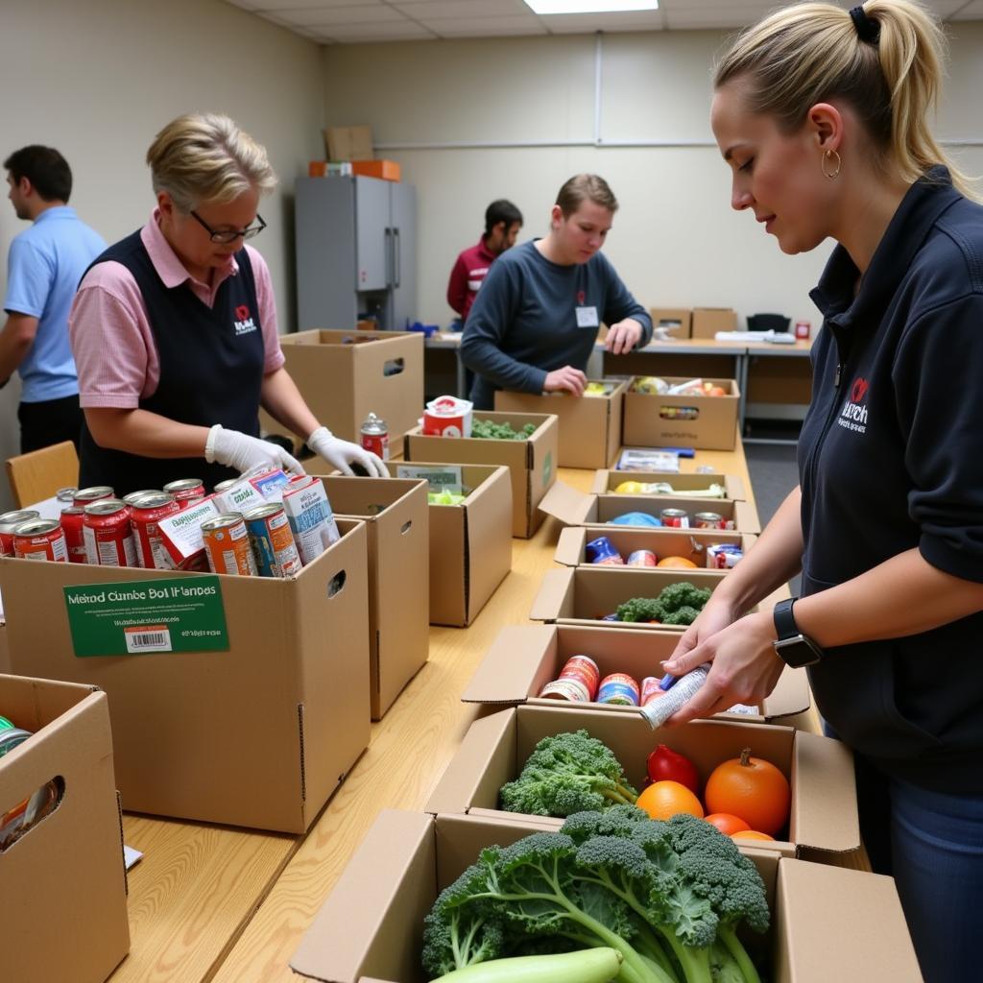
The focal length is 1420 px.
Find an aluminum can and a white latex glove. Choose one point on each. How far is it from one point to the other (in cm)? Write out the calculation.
Aluminum can: at (151, 530), depth ≈ 185.9 cm
White latex glove: at (246, 451), depth ≈ 251.7 cm
Offset across the image ≈ 12.2 cm
Depth offset = 251.7 - 185.9 = 65.8 cm
Straight-line distance = √(offset across the image² + depth offset²) = √(12.2² + 65.8²) = 66.9 cm
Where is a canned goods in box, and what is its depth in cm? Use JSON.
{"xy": [273, 540], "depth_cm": 182.7}
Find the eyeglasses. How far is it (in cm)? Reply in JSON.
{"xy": [229, 232], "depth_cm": 251.5}
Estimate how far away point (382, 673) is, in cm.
216.2
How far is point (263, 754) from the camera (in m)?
1.84
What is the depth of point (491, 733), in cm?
191.4
